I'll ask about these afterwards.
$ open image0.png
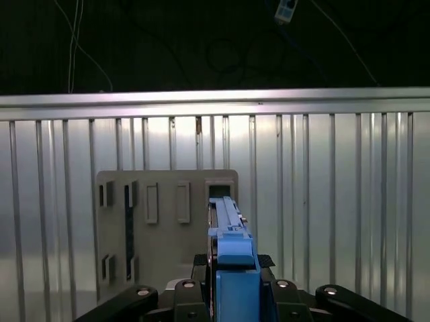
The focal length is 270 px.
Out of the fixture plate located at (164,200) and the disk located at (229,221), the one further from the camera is the fixture plate.
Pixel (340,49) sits 121.6cm from the camera.
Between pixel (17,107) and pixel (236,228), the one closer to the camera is pixel (236,228).
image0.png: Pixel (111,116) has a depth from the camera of 39.5cm.
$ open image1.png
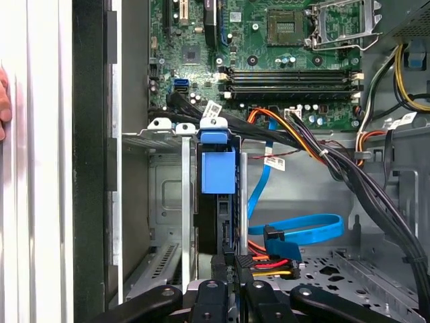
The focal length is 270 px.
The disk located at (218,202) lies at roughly 17.4cm from the camera.
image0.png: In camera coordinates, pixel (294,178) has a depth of 40.3cm.
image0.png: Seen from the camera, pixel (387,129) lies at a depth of 40.1cm.
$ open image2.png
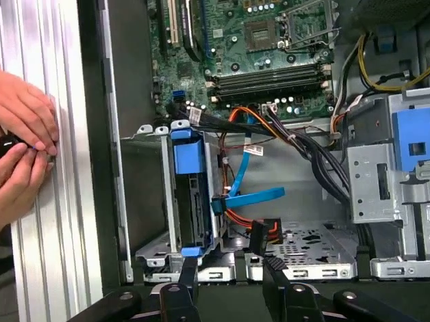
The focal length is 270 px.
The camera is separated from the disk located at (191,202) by 24.7cm.
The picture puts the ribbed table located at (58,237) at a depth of 44.7cm.
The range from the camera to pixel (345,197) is 24.7cm.
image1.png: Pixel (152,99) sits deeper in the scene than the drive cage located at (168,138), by 11.9cm.
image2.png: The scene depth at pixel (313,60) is 35.9cm.
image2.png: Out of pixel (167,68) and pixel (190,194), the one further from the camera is pixel (167,68).
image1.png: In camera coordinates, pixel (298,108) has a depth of 29.7cm.
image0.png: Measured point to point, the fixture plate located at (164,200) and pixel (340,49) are 120.6cm apart.
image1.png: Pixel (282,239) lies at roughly 18.9cm from the camera.
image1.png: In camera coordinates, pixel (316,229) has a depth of 18.5cm.
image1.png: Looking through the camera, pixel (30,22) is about 33.3cm away.
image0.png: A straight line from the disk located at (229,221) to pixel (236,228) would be 2.0cm long.
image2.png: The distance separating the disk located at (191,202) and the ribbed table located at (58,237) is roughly 32.4cm.
